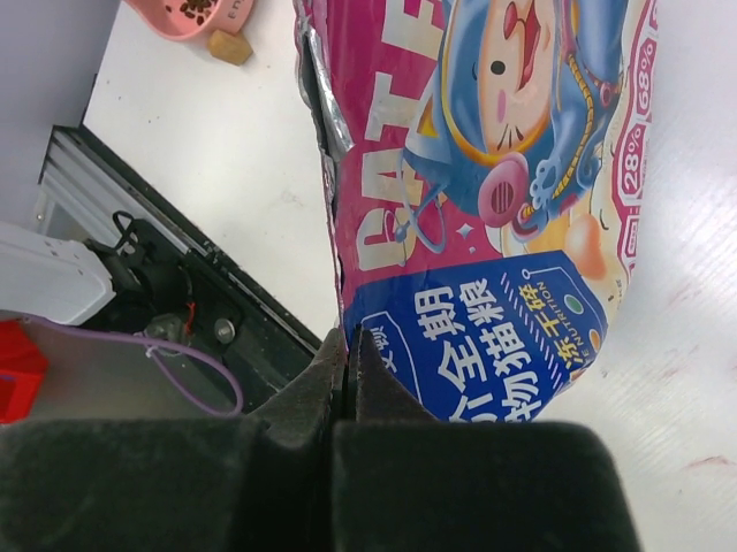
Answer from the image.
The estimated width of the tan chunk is 2.7 centimeters.
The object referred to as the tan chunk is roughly 4.4 centimeters long.
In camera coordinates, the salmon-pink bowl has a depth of 47.0 centimeters.
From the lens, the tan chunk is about 44.1 centimeters away.
